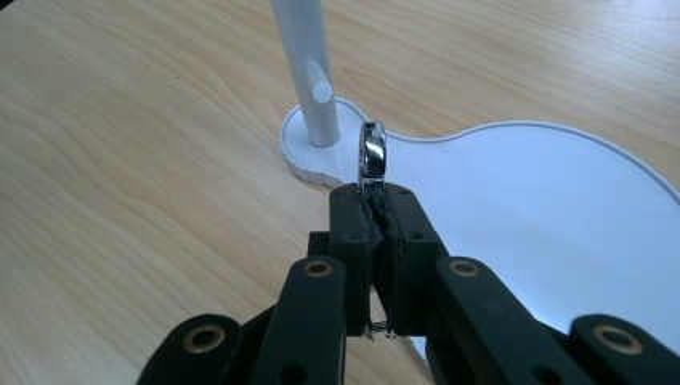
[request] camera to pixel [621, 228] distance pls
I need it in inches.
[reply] ~7.4 inches
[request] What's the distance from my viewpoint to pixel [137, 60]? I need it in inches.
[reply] ~11.2 inches
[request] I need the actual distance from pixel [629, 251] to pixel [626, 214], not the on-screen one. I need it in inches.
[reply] ~0.8 inches
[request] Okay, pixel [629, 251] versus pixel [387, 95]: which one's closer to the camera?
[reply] Pixel [629, 251]
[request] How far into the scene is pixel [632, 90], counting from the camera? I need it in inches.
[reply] ~9.3 inches
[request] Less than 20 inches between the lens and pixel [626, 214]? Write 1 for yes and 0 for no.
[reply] 1
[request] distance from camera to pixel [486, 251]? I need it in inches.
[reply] ~7.5 inches
